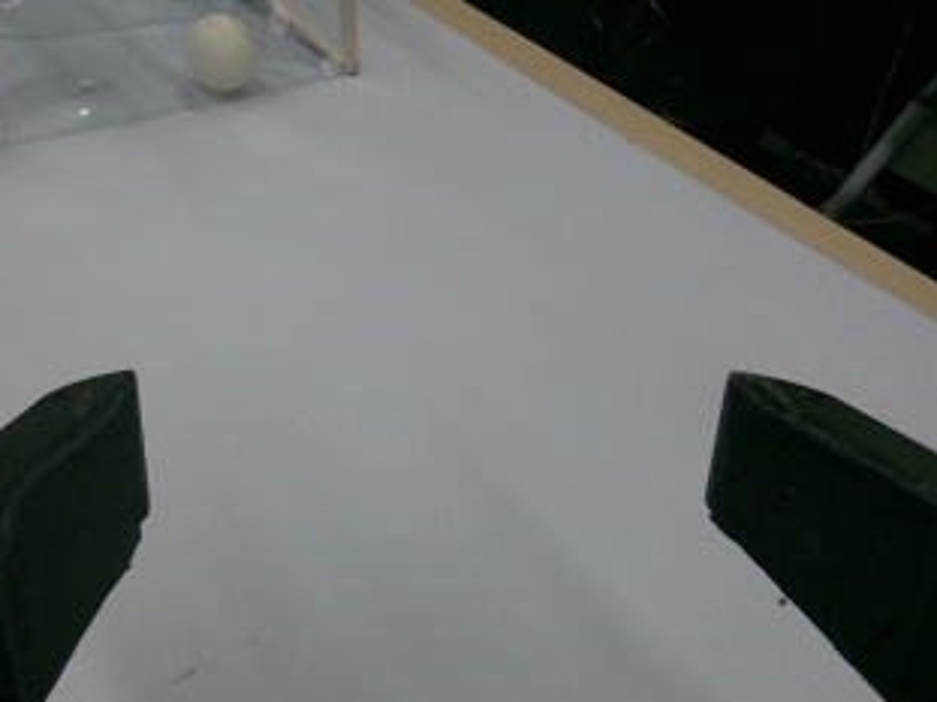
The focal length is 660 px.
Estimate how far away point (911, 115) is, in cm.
124.4
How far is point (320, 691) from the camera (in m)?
0.175
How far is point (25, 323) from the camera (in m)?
0.244
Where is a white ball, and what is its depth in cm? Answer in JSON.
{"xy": [221, 46], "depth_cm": 35.7}
